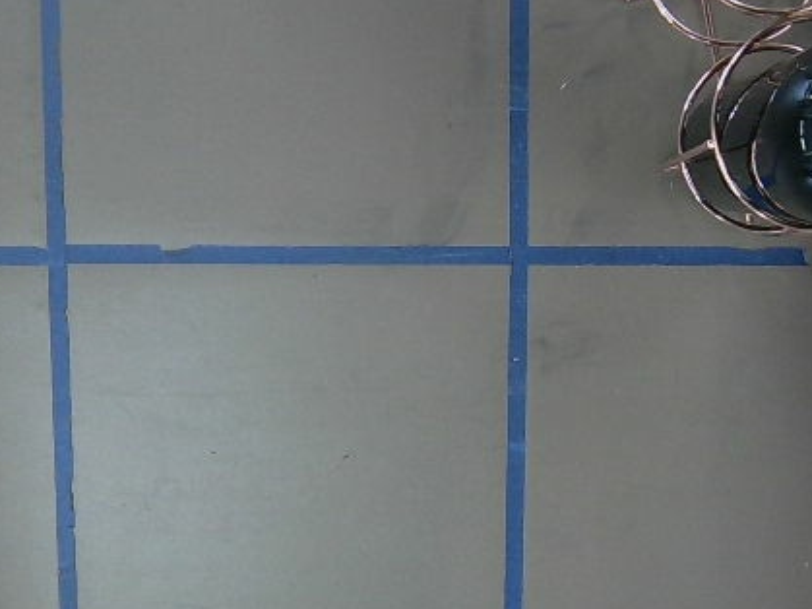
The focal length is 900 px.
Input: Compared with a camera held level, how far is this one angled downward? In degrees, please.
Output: ~83°.
